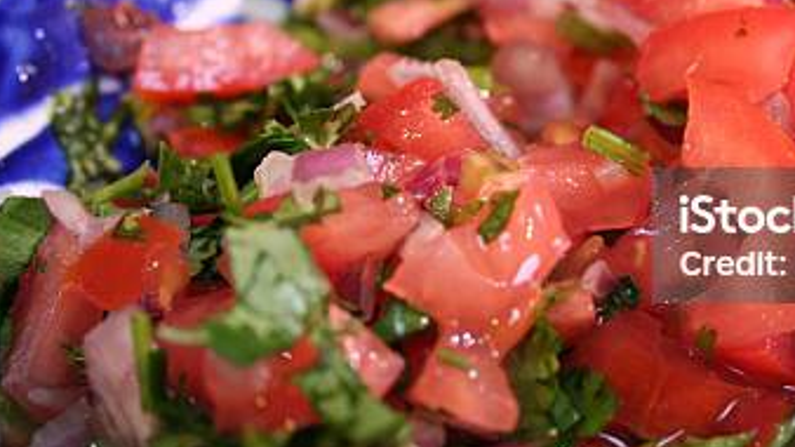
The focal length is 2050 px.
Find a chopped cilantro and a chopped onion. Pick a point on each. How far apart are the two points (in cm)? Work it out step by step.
Chopped cilantro: pixel (556, 394), depth ≈ 21.8 cm
Chopped onion: pixel (118, 384), depth ≈ 20.9 cm
Gap in the image plane ≈ 4.5 cm
Depth gap = 21.8 - 20.9 = 0.9 cm
Total distance = √(gap in the image plane² + depth gap²) = √(4.5² + 0.9²) = 4.6 cm
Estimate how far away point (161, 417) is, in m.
0.205
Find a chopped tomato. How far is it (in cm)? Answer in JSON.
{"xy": [671, 384], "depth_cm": 22.0}
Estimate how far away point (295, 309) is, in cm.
20.1
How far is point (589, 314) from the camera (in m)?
0.219
